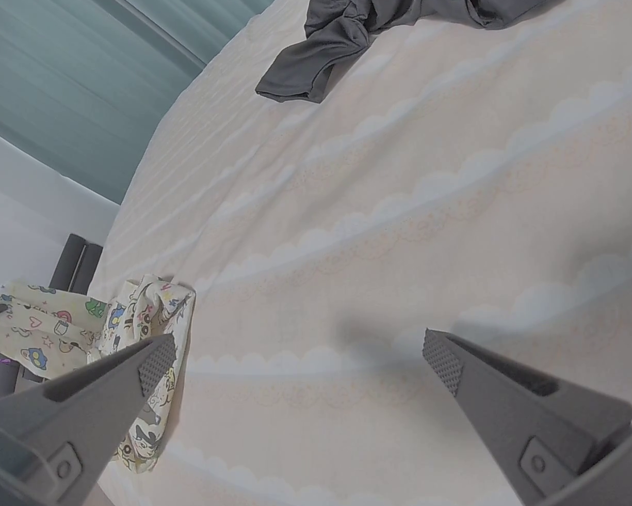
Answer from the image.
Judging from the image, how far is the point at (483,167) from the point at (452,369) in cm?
10.3 cm
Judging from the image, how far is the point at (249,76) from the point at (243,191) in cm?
33.3 cm
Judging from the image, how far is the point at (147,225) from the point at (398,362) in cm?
53.2 cm
